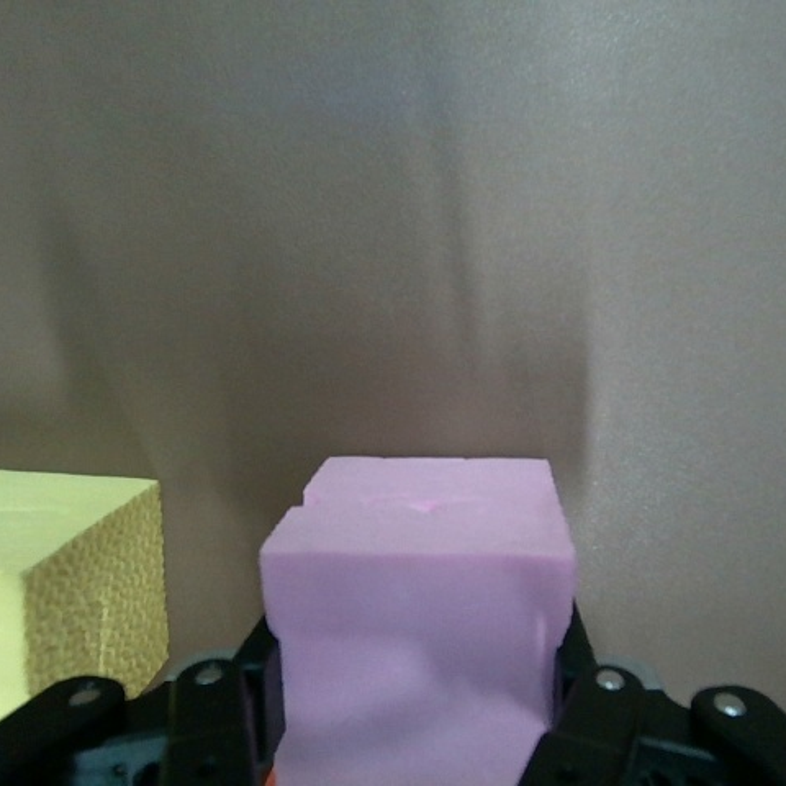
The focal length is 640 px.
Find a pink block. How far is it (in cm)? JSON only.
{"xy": [420, 573], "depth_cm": 12.2}
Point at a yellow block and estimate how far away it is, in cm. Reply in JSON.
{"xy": [53, 596], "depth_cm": 13.9}
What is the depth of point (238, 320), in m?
0.17
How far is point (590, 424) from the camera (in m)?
0.18
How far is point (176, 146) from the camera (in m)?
0.17
